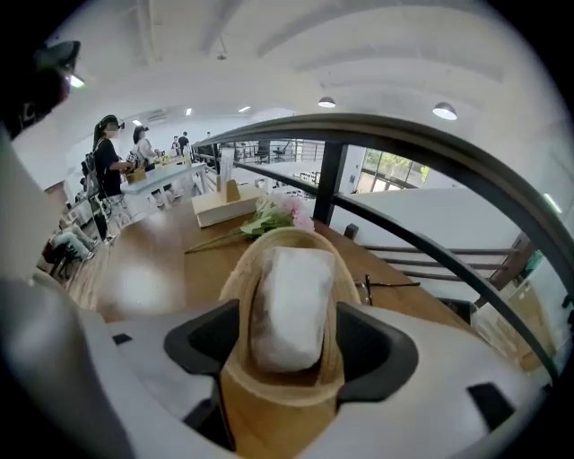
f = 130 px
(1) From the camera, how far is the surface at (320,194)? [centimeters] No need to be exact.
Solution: roughly 43 centimeters
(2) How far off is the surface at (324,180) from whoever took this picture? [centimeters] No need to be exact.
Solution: roughly 40 centimeters
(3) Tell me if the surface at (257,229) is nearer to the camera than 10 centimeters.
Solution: no
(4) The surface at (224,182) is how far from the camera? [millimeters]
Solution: roughly 370 millimeters
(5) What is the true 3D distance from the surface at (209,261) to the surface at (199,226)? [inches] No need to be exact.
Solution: roughly 6 inches
